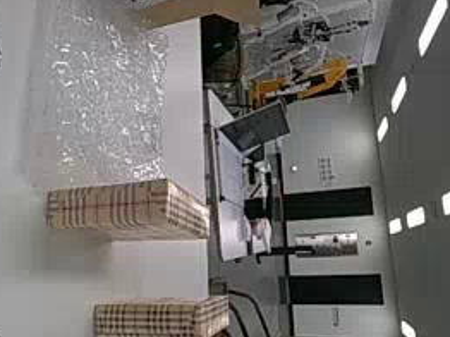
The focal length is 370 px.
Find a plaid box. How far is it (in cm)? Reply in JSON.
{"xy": [145, 318], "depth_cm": 32.1}
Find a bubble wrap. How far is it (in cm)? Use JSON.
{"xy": [98, 59], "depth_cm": 36.4}
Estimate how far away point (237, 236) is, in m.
1.48
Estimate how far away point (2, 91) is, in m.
0.26
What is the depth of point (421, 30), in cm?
536.4
